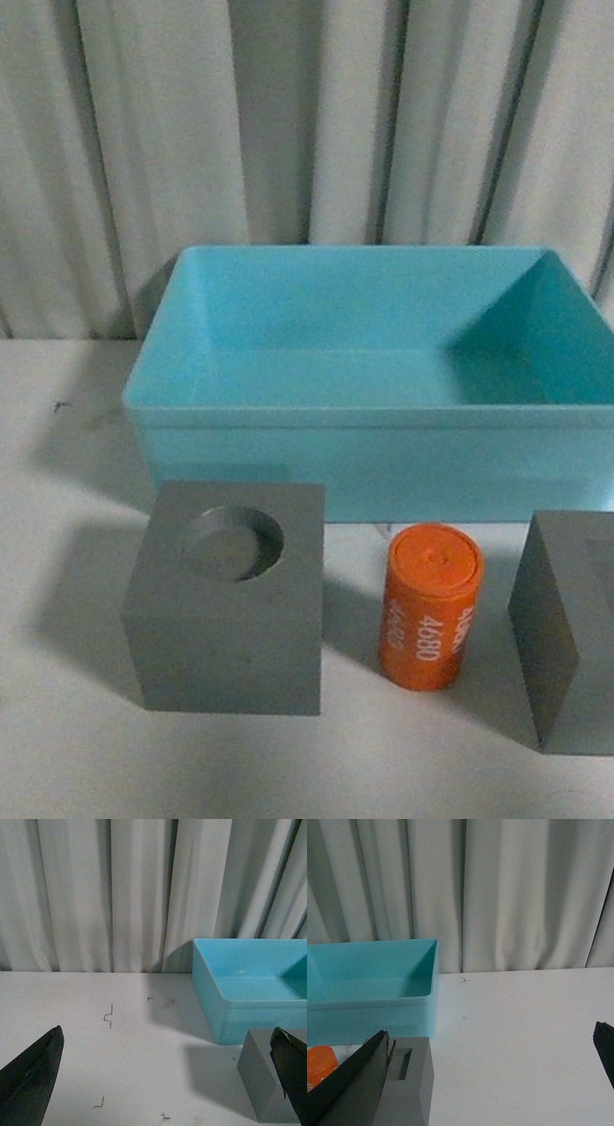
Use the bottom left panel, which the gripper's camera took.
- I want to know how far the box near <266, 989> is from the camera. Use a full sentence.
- The box near <266, 989> is at a depth of 61.1 centimeters.
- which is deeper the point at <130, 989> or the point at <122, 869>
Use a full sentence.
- From the camera's viewpoint, the farther of the point at <130, 989> and the point at <122, 869> is the point at <130, 989>.
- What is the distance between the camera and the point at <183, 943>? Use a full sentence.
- From the viewpoint of this photo, the point at <183, 943> is 59.9 centimeters away.
